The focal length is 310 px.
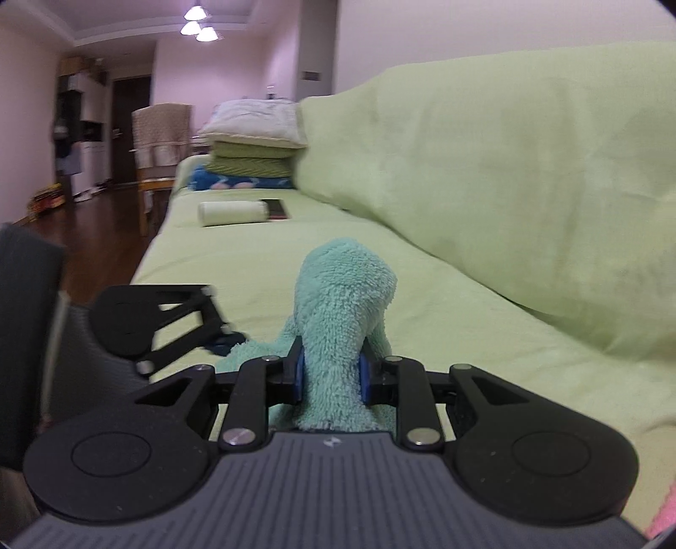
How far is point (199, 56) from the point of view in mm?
3114

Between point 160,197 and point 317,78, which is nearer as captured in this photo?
point 160,197

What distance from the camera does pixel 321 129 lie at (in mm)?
1175

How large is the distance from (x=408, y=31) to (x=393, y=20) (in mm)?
171

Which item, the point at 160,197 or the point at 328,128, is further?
the point at 160,197

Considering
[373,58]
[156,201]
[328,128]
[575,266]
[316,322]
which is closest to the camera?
[316,322]

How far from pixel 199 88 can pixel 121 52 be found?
182.6cm

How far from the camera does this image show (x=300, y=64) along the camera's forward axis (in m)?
2.44

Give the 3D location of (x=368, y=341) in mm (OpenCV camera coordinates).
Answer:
(14, 27, 115)

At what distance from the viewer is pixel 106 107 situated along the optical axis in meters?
3.67

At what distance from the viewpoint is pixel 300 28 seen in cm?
227.0

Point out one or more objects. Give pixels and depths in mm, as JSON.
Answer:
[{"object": "teal fluffy cloth", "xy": [344, 312], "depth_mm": 110}, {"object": "sofa", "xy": [485, 178], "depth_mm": 466}, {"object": "white roll", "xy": [232, 213], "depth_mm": 790}, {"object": "chair", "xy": [158, 139], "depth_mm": 1775}]

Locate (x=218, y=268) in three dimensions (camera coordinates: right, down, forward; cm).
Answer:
(-18.1, -0.2, 48.7)

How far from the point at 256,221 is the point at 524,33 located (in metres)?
0.94

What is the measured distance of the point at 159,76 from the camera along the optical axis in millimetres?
3100

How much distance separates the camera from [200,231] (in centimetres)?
70.1

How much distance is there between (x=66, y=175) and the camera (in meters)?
3.24

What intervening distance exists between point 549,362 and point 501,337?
0.236 feet
